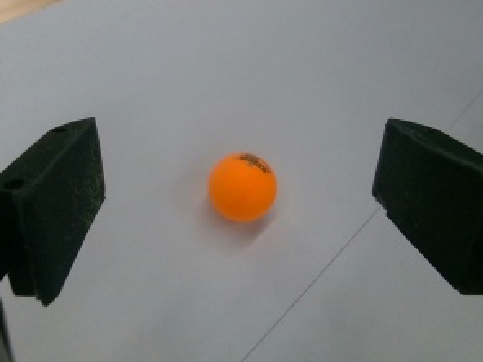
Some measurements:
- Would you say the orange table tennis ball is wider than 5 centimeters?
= no
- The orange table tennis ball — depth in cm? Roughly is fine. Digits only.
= 19
